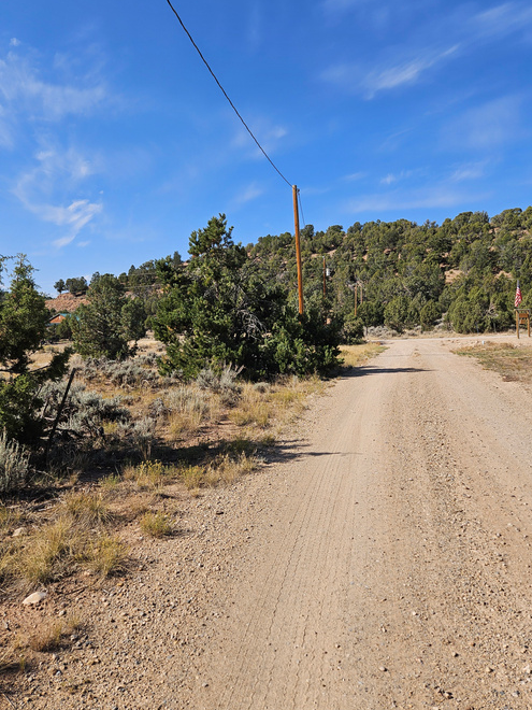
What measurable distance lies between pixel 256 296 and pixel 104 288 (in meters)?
8.70

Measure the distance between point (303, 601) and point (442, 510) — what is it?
7.42ft

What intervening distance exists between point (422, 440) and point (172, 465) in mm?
4486

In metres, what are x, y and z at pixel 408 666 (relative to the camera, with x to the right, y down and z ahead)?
(0.95, 2.06, 2.61)

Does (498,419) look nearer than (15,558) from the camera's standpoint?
No

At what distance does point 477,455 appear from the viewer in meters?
6.25

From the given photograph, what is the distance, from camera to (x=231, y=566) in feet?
12.5

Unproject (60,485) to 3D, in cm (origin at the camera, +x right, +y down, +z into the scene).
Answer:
(-282, 179, 536)

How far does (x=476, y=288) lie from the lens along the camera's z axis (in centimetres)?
4540

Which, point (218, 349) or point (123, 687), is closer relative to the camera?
point (123, 687)

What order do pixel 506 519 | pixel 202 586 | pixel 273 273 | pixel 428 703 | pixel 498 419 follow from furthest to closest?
pixel 273 273
pixel 498 419
pixel 506 519
pixel 202 586
pixel 428 703

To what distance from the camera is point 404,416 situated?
885cm

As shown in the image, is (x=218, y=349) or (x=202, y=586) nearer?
(x=202, y=586)

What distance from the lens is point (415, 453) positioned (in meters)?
6.52

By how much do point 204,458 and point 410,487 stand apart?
10.8 ft

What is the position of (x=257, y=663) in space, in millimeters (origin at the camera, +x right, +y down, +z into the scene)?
(-59, 2125, 2720)

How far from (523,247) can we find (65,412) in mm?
80251

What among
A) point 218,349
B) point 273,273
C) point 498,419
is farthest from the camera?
point 273,273

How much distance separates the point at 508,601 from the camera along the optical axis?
313 centimetres

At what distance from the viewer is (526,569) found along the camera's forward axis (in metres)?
3.50

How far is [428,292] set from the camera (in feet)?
206

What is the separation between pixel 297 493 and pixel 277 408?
4.88 metres

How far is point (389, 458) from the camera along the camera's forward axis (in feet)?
20.8
